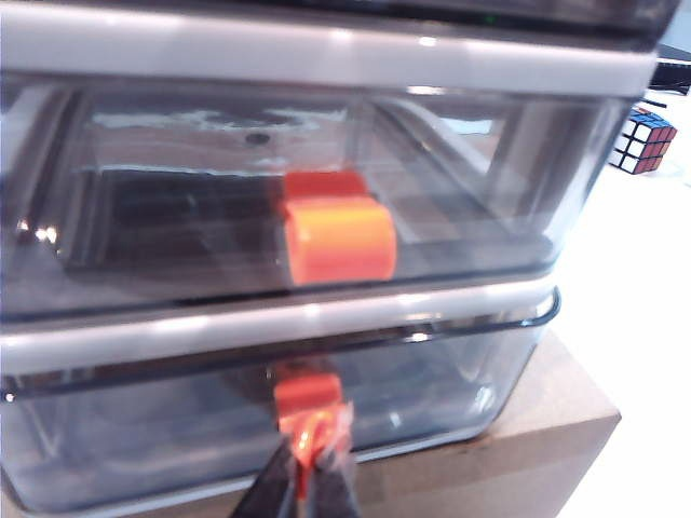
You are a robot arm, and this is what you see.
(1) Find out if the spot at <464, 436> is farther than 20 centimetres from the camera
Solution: No.
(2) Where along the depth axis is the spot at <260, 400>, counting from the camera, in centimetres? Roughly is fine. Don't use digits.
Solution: Eleven centimetres.
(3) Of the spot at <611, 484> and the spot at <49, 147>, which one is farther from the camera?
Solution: The spot at <611, 484>.
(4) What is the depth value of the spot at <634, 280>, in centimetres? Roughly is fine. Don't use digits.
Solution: Forty-one centimetres.
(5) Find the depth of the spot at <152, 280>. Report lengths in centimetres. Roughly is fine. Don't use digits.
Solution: Nine centimetres.
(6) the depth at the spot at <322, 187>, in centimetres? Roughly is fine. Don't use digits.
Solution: Nine centimetres.
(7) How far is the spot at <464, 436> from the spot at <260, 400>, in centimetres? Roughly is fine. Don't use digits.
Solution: Seven centimetres.
